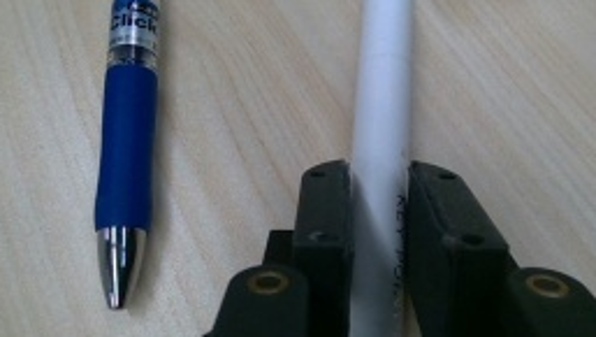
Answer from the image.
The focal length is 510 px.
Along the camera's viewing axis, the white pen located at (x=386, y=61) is 10.4 centimetres out.
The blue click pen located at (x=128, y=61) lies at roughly 12.0 centimetres from the camera.
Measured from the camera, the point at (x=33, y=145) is 12.7 centimetres away.
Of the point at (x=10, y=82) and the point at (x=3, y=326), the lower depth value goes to the point at (x=3, y=326).
